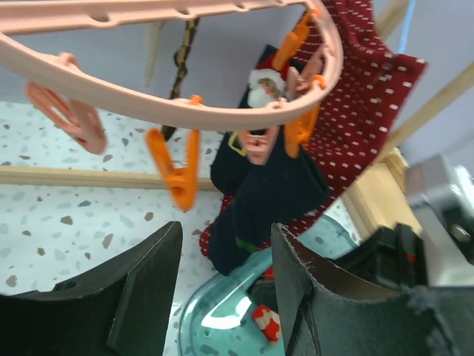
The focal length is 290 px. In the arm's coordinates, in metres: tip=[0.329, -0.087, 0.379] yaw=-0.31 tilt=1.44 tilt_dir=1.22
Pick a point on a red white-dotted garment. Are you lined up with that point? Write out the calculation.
Red white-dotted garment: at (387, 89)
Going straight down, the gripper lands at: (157, 325)
Error right in the image ≈ 0.128 m
Error up in the image ≈ 0.131 m
Image right, in the arm's axes = (cos(yaw), sin(yaw)) = (cos(-0.31), sin(-0.31)) = (0.952, -0.305)
Image up, in the arm's axes = (-sin(yaw), cos(yaw)) = (0.305, 0.952)
Move = error right × image right + error up × image up = 0.128 × (0.952, -0.305) + 0.131 × (0.305, 0.952) = (0.162, 0.086) m
Target = tip + move = (0.329, -0.087) + (0.162, 0.086) = (0.491, -0.001) m
Distance to move = √(0.162² + 0.086²) = 0.183 m
Lined up (within 0.02 m)? 0.183 ≥ 0.02, so no
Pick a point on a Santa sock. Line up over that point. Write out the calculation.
Santa sock: at (285, 188)
Going straight down, the gripper lands at: (157, 325)
Error right in the image ≈ 0.085 m
Error up in the image ≈ 0.093 m
Image right, in the arm's axes = (cos(yaw), sin(yaw)) = (cos(-0.31), sin(-0.31)) = (0.952, -0.305)
Image up, in the arm's axes = (-sin(yaw), cos(yaw)) = (0.305, 0.952)
Move = error right × image right + error up × image up = 0.085 × (0.952, -0.305) + 0.093 × (0.305, 0.952) = (0.109, 0.063) m
Target = tip + move = (0.329, -0.087) + (0.109, 0.063) = (0.438, -0.024) m
Distance to move = √(0.109² + 0.063²) = 0.126 m
Lined up before moving (within 0.02 m)? 0.126 ≥ 0.02, so no
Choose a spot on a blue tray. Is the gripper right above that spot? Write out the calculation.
Blue tray: at (218, 325)
Going straight down, the gripper lands at: (157, 325)
Error right in the image ≈ 0.096 m
Error up in the image ≈ 0.004 m
Image right, in the arm's axes = (cos(yaw), sin(yaw)) = (cos(-0.31), sin(-0.31)) = (0.952, -0.305)
Image up, in the arm's axes = (-sin(yaw), cos(yaw)) = (0.305, 0.952)
Move = error right × image right + error up × image up = 0.096 × (0.952, -0.305) + 0.004 × (0.305, 0.952) = (0.093, -0.025) m
Target = tip + move = (0.329, -0.087) + (0.093, -0.025) = (0.422, -0.112) m
Distance to move = √(0.093² + (-0.025)²) = 0.096 m
Lined up (within 0.02 m)? 0.096 ≥ 0.02, so no
